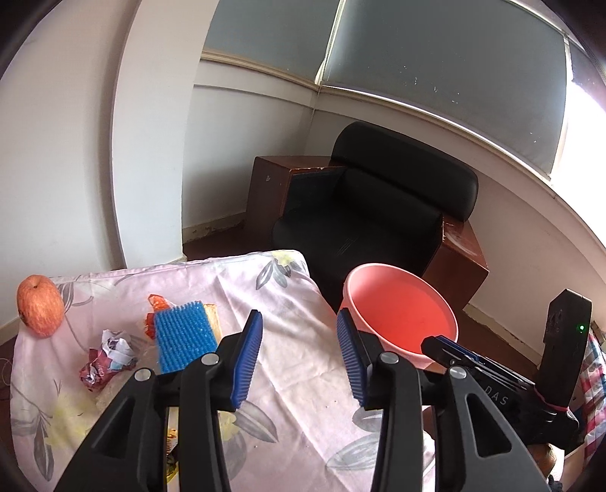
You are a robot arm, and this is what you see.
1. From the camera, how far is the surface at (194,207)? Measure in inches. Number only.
45.1
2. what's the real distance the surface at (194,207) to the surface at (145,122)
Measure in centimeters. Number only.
65.4
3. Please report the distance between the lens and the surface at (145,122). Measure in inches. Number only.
20.3
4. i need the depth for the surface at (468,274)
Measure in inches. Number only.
21.3
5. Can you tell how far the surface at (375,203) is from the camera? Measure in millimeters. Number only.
1075
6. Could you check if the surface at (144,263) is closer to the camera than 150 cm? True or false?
True.
